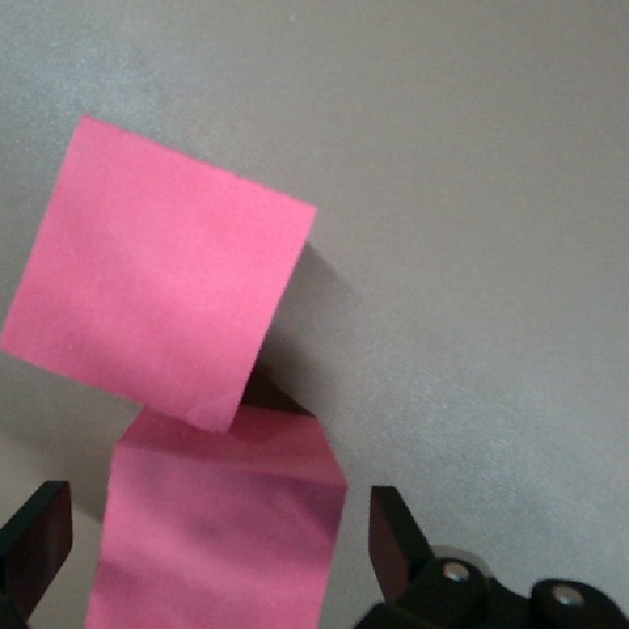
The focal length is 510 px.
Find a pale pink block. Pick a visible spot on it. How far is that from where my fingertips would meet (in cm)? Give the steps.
Where the fingertips would meet: at (221, 512), depth ≈ 16.4 cm
Pale pink block: at (220, 523), depth ≈ 12.5 cm
Forward = object depth − fingertip depth = 12.5 − 16.4 = -3.9 cm
Right of the fingertips ≈ 0.2 cm
Down from the fingertips ≈ -1.2 cm
Total distance = √(forward² + right² + down²) = √((-3.9)² + 0.2² + (-1.2)²) = 4.1 cm
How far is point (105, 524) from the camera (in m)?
0.12
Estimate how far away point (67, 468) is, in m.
0.19
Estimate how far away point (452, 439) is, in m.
0.19
